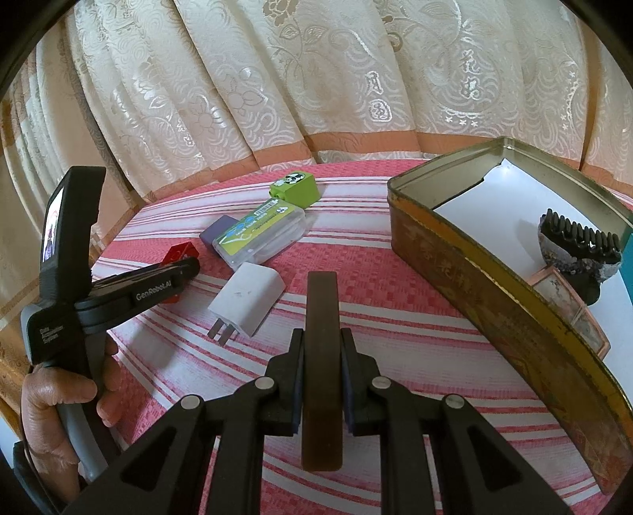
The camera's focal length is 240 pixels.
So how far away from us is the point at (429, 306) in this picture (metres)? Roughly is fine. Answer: It's roughly 0.14 m from the lens.
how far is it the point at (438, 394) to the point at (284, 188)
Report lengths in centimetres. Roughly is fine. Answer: Roughly 22 cm.
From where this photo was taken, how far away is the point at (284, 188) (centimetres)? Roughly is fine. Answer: About 23 cm from the camera.
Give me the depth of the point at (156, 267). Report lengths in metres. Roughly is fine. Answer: 0.20 m from the camera.
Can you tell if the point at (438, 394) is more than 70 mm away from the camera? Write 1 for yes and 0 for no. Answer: 1
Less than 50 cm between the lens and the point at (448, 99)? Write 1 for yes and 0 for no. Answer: 1
